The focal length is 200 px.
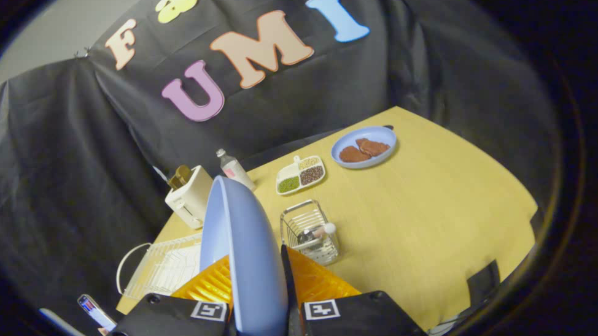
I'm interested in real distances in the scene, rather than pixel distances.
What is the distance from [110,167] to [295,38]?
3.728ft

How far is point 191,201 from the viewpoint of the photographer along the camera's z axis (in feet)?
1.813

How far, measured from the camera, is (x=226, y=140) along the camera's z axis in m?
0.962

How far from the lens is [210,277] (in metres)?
0.083

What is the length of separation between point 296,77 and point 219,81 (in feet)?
1.113

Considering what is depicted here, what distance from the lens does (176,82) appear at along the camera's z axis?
74.2cm

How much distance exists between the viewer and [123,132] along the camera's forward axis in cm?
79.3

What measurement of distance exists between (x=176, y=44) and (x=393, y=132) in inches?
38.86

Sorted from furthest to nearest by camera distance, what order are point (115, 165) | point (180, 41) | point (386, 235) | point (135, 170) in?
point (135, 170), point (115, 165), point (180, 41), point (386, 235)

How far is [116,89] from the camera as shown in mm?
669

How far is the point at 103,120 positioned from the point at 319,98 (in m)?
1.149

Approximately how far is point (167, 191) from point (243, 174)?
2.331ft

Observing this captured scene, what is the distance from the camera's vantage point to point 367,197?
452mm

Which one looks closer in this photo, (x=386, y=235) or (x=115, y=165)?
(x=386, y=235)

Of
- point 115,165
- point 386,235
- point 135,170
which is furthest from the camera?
point 135,170

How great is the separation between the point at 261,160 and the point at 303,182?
0.516 metres

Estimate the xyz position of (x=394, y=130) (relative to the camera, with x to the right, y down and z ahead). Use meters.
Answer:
(0.344, -0.148, 0.645)

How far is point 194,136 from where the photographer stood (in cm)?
92.8

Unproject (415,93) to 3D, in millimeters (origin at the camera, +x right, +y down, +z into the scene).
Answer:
(552, -389, 749)

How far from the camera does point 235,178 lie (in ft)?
2.114

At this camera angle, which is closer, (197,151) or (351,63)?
(351,63)

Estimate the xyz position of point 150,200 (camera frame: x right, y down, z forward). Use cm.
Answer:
(-80.7, 20.9, 86.9)

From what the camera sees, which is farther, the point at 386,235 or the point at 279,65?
the point at 279,65
